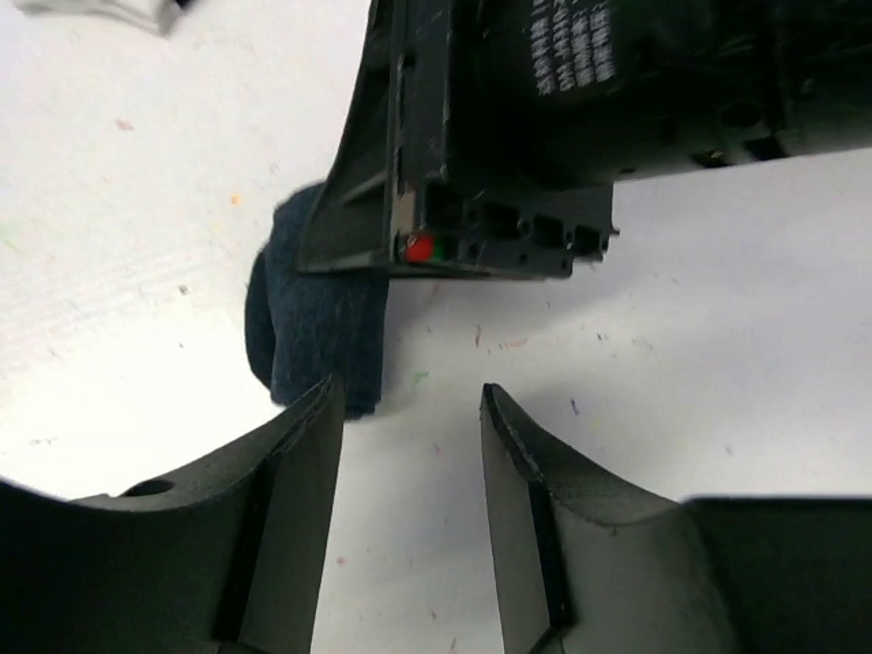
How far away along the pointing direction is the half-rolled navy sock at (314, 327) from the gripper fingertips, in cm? 3.6 cm
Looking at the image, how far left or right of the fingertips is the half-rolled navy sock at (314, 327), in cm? 3.6 cm to the left
